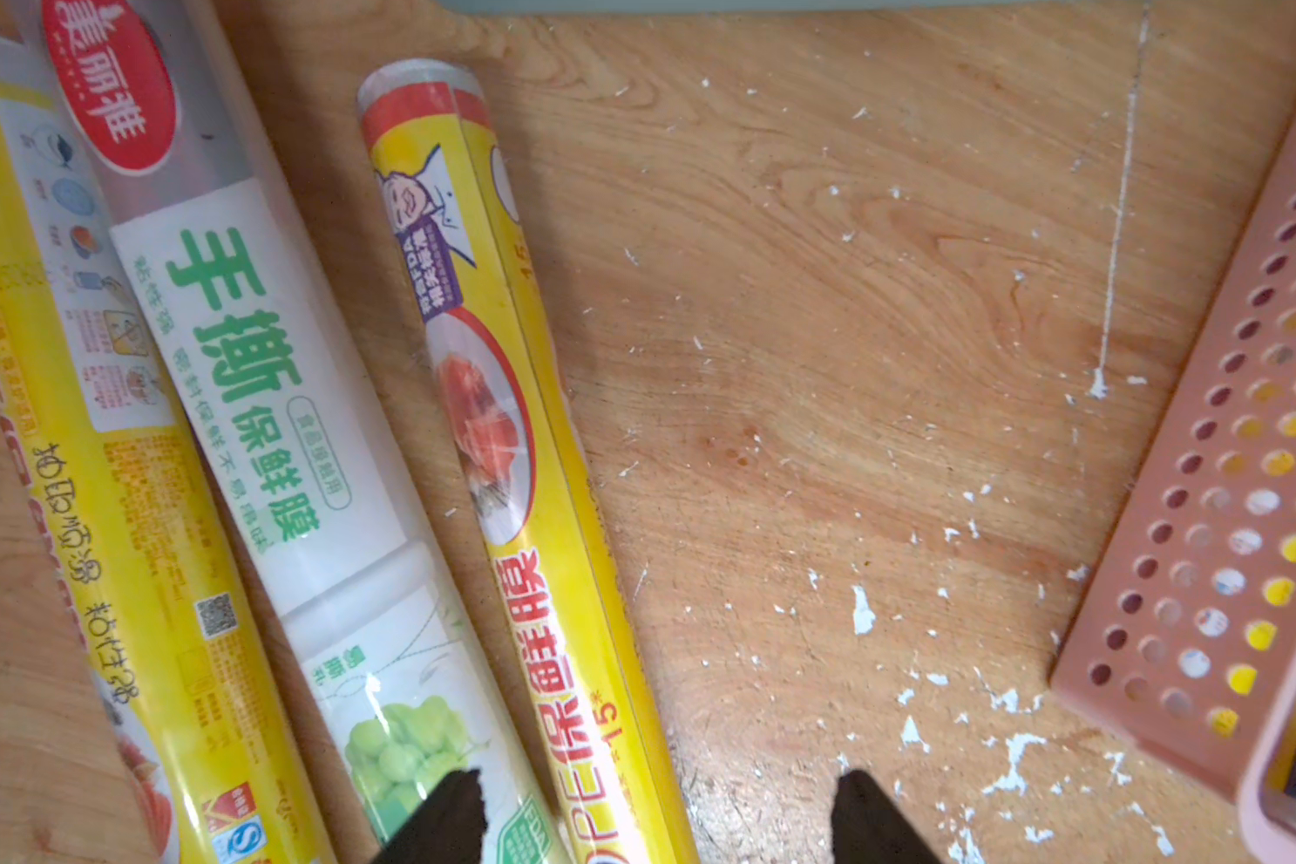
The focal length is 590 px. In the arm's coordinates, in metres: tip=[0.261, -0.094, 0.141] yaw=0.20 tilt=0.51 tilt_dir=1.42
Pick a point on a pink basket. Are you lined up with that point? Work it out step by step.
Pink basket: pixel (1224, 567)
Going straight down, the gripper lands at: (596, 642)
Gap right in the image: about 0.219 m
Gap up in the image: about 0.016 m
Image right, in the arm's axes = (cos(yaw), sin(yaw)) = (cos(0.20), sin(0.20)) = (0.980, 0.199)
Image up, in the arm's axes = (-sin(yaw), cos(yaw)) = (-0.199, 0.980)
Move = gap right * image right + gap up * image up = 0.219 * (0.980, 0.199) + 0.016 * (-0.199, 0.980) = (0.211, 0.059) m
New position = tip + move = (0.261, -0.094) + (0.211, 0.059) = (0.472, -0.035) m
Length of the move = sqrt(0.211^2 + 0.059^2) = 0.219 m
Lined up (within 0.02 m)? 0.219 >= 0.02, so no
